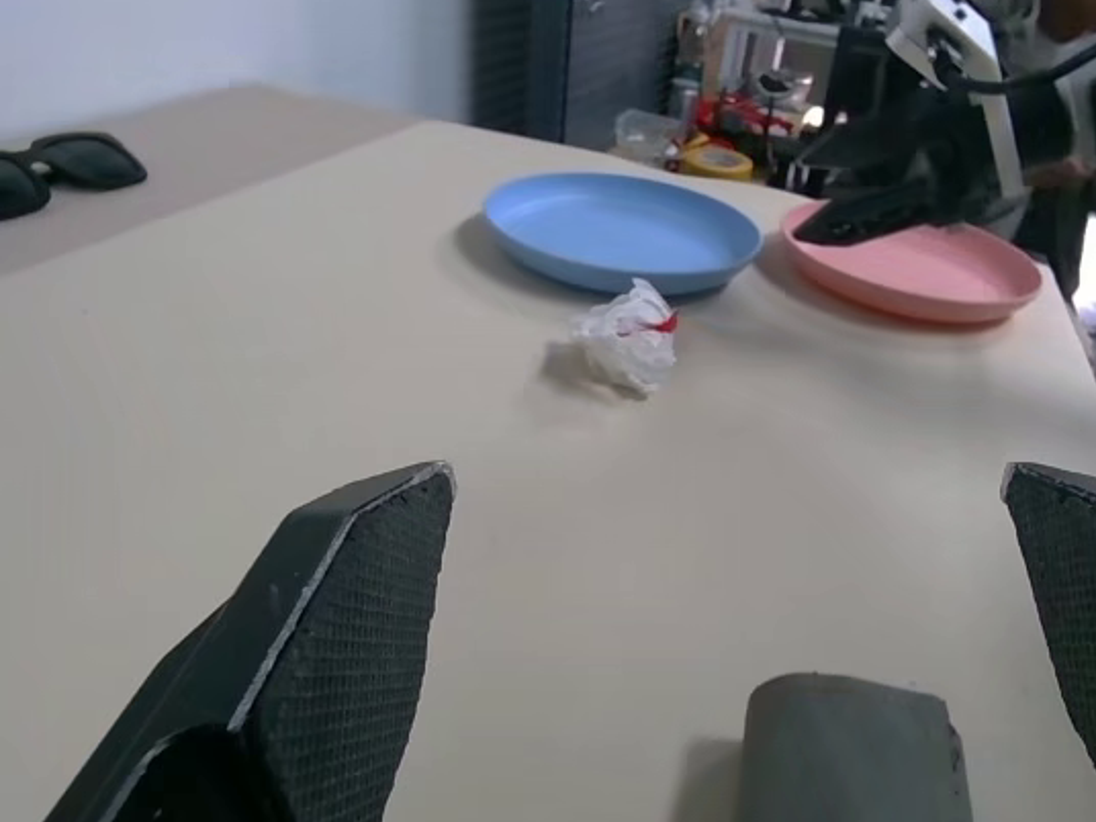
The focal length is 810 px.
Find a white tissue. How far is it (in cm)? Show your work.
Position in the image: (620, 342)
Opposite edges: (592, 369), (674, 315)
Size in the image = √((674 - 592)² + (369 - 315)²) = 98 px
True size ≈ 5.0 cm
Depth = focal length · true size / size in the image = 810 · 5.0 / 98 = 41.3 cm
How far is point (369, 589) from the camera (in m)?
0.076
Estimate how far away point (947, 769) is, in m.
0.198
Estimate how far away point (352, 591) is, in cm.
7.3
